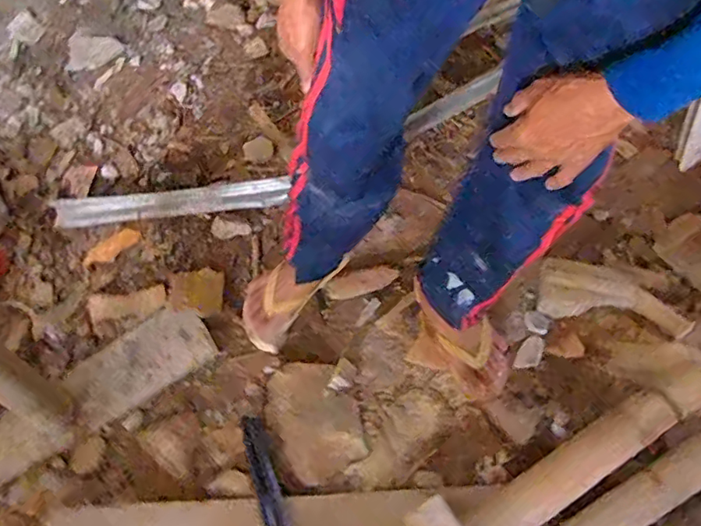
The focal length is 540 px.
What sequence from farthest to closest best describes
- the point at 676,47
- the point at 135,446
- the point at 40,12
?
the point at 40,12
the point at 135,446
the point at 676,47

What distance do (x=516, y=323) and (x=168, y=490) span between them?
2.167 ft

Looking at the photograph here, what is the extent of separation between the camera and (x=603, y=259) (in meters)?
1.08

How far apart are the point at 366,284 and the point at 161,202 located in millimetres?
453

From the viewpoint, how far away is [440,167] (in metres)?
1.20

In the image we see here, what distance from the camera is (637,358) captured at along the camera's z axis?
958mm

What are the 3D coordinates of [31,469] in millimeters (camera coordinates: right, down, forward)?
(-544, 351, 904)

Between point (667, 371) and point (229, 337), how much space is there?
758 mm

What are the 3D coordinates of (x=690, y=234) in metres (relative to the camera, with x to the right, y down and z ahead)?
(0.668, -0.059, 1.114)

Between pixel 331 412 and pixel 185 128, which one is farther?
pixel 185 128

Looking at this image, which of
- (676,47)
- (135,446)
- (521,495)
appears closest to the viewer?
(676,47)

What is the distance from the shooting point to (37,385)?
3.202ft

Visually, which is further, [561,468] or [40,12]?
[40,12]

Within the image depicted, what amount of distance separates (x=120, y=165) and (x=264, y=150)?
0.33m

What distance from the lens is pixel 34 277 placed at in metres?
1.09

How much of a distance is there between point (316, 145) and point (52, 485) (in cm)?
74.4

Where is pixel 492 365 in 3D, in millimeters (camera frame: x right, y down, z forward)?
(244, 177, 969)

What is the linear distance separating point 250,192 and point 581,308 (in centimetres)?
64.5

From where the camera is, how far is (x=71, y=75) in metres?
1.29

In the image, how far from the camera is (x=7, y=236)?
1.15 meters

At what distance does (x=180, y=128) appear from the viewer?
1224mm

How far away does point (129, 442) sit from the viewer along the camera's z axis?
92.6 cm

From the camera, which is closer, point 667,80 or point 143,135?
point 667,80
